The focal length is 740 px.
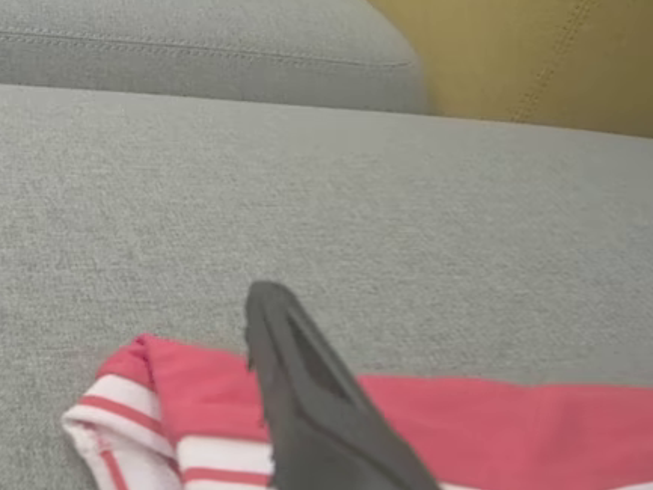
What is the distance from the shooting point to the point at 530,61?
712mm

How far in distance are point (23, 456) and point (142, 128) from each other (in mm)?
207

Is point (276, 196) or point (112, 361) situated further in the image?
point (276, 196)

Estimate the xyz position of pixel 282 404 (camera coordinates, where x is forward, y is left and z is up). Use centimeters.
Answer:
(9.2, 0.5, -1.9)

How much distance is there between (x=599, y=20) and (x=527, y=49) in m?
0.056

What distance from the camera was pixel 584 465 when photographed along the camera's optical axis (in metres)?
0.234

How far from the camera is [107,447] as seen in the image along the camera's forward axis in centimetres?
18.7

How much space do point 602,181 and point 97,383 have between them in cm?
33.4

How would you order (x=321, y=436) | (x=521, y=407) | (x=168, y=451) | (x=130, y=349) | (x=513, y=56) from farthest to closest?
1. (x=513, y=56)
2. (x=521, y=407)
3. (x=130, y=349)
4. (x=168, y=451)
5. (x=321, y=436)

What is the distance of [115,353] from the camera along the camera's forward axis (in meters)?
0.210

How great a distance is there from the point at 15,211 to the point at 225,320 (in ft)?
0.290

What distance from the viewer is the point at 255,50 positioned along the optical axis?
0.605 meters

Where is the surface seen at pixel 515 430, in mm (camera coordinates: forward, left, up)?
(239, -52, -54)

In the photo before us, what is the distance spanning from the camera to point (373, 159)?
39.1cm

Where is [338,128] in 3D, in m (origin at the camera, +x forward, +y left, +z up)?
(0.421, -0.005, 0.063)

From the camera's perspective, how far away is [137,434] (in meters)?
0.191

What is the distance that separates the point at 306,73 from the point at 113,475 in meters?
0.494

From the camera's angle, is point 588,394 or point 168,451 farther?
point 588,394

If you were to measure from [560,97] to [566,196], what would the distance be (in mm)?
332

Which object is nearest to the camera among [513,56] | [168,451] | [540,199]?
[168,451]

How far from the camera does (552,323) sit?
12.12 inches

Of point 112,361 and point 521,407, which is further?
point 521,407

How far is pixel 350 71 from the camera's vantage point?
65.8 cm
